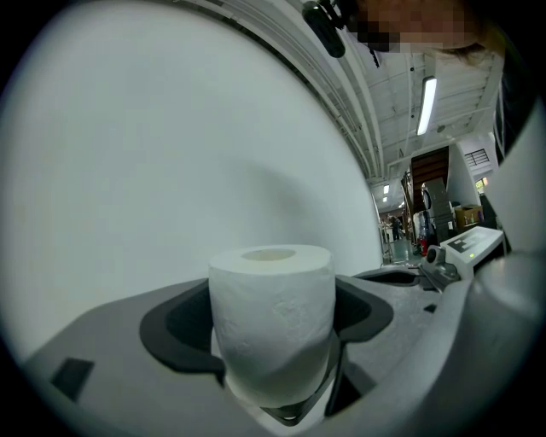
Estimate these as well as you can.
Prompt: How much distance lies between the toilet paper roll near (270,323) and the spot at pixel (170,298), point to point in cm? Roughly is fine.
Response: ~7 cm

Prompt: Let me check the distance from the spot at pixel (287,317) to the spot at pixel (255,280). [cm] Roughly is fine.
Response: ~3 cm

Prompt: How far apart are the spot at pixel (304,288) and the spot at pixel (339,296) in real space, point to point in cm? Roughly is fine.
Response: ~4 cm

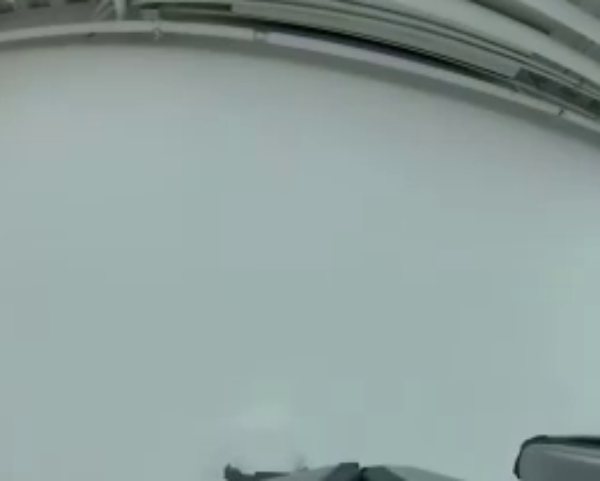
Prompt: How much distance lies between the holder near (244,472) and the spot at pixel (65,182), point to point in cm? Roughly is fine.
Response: ~95 cm

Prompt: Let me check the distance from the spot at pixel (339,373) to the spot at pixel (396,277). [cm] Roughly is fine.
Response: ~31 cm

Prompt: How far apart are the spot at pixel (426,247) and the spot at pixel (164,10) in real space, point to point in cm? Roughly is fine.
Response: ~135 cm

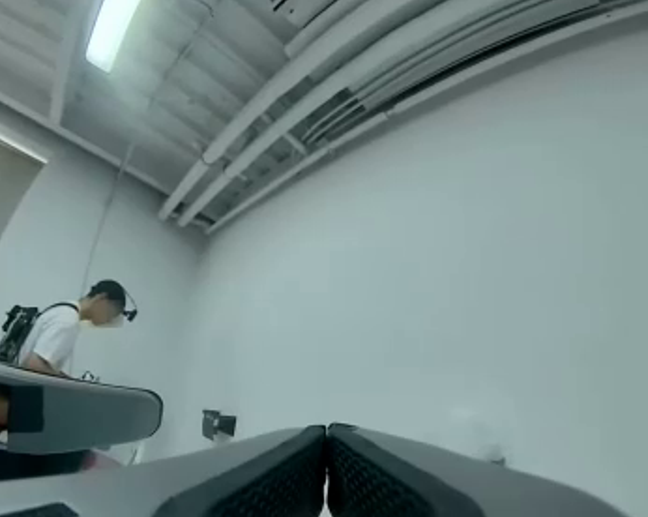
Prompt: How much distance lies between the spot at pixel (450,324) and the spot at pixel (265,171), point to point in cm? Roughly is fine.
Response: ~196 cm

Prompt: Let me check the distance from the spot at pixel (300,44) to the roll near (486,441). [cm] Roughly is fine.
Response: ~164 cm

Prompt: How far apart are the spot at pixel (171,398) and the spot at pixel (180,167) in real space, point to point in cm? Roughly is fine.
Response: ~192 cm

